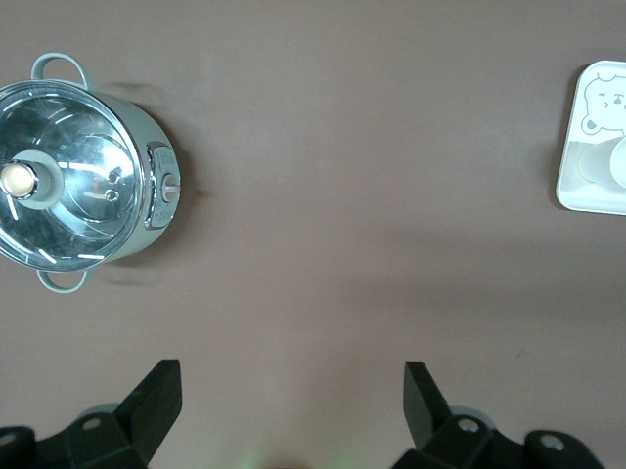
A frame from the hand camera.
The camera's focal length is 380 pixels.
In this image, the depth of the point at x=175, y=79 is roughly 0.583m.
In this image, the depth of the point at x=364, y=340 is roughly 0.643m.
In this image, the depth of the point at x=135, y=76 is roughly 0.584m.
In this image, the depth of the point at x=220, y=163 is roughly 0.602m.
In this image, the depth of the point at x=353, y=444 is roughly 0.675m.
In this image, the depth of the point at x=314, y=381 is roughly 0.658m.
